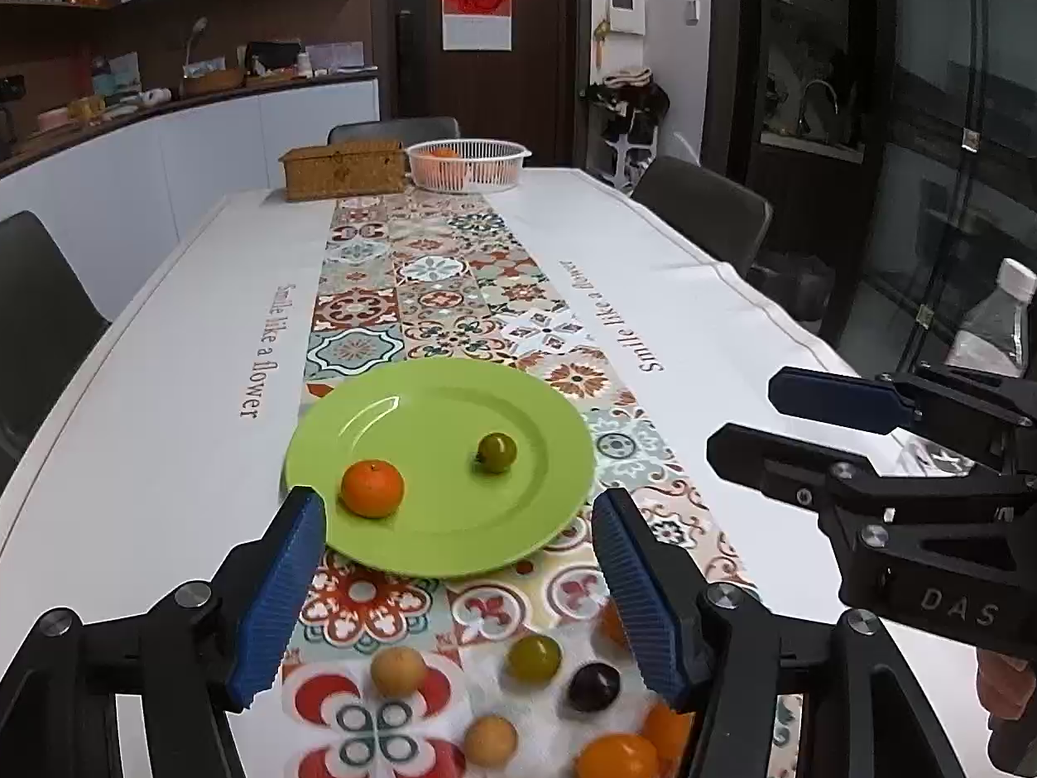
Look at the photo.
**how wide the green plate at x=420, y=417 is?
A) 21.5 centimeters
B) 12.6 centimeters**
A

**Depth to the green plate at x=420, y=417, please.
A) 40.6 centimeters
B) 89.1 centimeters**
A

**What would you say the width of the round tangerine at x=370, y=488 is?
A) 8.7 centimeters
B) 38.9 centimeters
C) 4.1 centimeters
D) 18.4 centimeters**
C

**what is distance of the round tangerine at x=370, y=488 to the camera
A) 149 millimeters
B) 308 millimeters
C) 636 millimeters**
B

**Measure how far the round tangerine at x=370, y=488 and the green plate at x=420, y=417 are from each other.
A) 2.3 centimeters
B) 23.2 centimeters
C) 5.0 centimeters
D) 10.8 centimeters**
D

